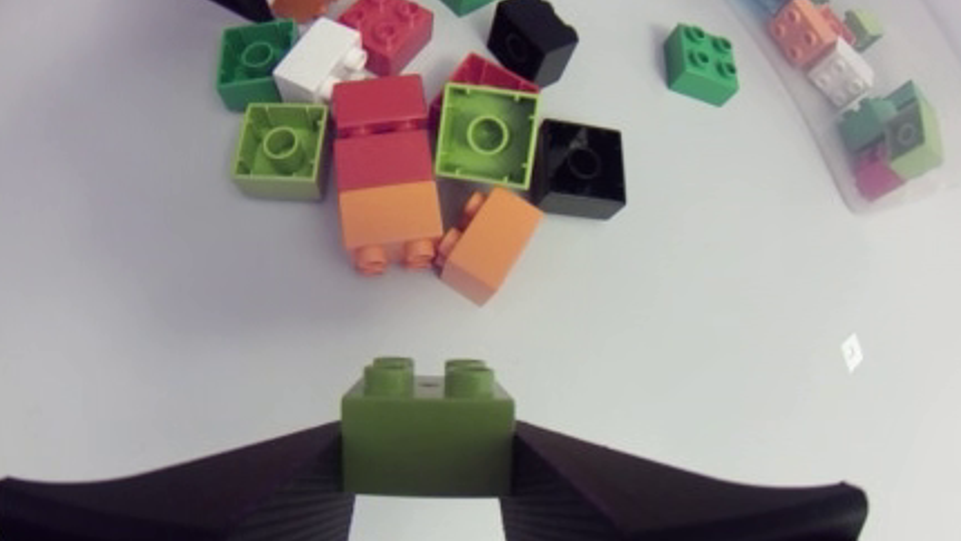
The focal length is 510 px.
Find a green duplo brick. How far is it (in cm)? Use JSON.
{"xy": [425, 425], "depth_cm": 10.3}
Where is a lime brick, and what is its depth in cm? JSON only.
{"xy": [486, 117], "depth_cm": 15.8}
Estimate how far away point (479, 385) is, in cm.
10.5
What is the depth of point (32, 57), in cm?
19.8
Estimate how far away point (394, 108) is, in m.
0.167
